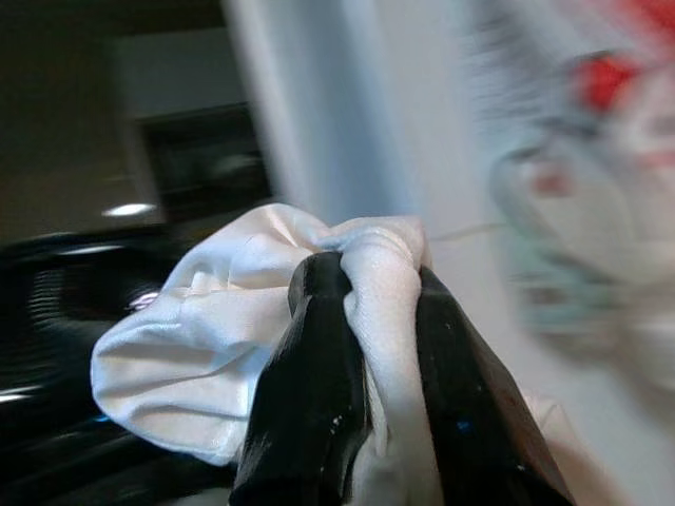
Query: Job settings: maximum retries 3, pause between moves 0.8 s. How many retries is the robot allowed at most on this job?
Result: The robot is allowed at most 3 retries.
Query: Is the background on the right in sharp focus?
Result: No, it's blurry.
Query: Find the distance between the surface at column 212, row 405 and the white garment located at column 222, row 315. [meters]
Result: 0.026
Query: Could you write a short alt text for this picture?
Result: A black gripper pinches a piece of white fabric in front of a blurry background.
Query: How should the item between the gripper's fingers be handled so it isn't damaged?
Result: Grip it gently and avoid snagging or tugging it.
